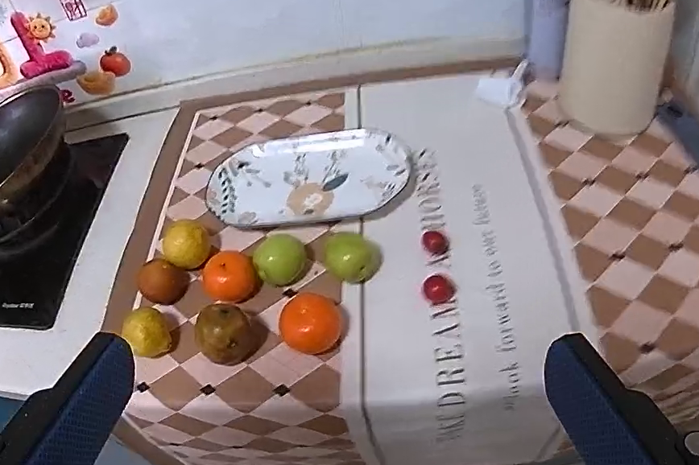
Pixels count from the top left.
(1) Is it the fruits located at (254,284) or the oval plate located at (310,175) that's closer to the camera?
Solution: The fruits
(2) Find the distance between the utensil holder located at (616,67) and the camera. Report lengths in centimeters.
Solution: Approx. 56.0 centimeters
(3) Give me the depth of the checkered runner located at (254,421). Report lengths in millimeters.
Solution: Approx. 494 millimeters
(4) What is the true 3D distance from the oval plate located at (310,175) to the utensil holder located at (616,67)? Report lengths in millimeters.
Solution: Approx. 442 millimeters
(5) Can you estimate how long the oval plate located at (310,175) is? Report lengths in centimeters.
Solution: Approx. 28.4 centimeters
